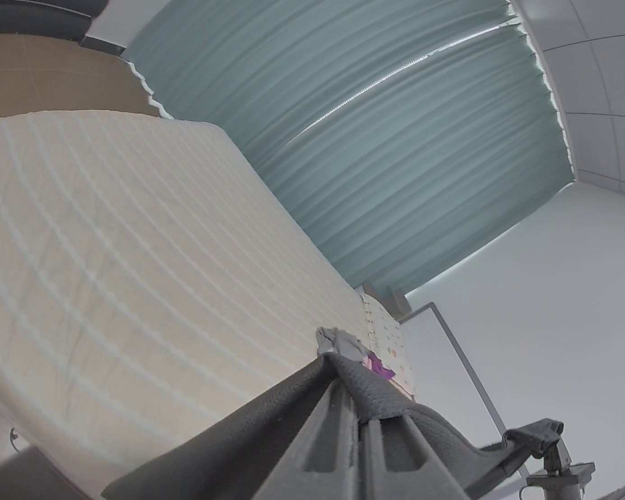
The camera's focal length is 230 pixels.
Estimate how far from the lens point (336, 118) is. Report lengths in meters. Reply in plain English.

It's 1.56m away.

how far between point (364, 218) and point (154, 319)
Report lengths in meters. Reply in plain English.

1.66m

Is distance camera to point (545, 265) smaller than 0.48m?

Nope

